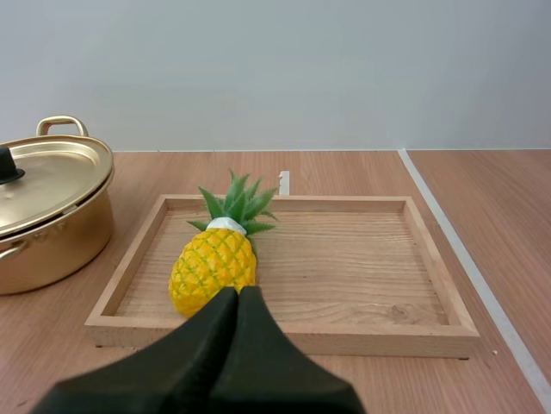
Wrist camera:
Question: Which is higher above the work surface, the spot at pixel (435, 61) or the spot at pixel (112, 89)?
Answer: spot at pixel (435, 61)

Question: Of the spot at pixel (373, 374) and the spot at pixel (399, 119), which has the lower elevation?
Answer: spot at pixel (373, 374)

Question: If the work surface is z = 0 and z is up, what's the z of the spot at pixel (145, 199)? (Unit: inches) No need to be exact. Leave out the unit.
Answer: 0

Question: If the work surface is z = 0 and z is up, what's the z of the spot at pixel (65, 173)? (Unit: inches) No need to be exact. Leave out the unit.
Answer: 3

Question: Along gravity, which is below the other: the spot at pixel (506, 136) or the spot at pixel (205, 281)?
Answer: spot at pixel (506, 136)

